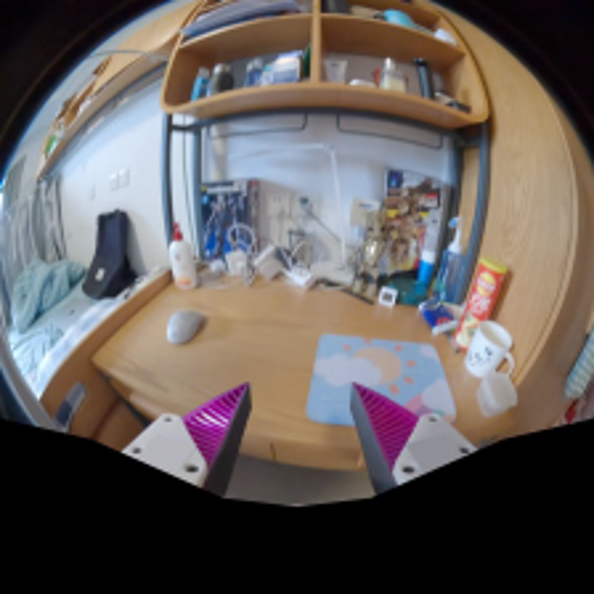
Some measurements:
The distance from the camera to the point at (255,120) is 69.3cm.
The distance from the camera to the point at (147,168) comes out to 80.5cm.
Between the point at (176,430) and the point at (401,147), the lens is nearest to the point at (176,430).
Judging by eye, the point at (173,425) is 8.6cm from the camera.
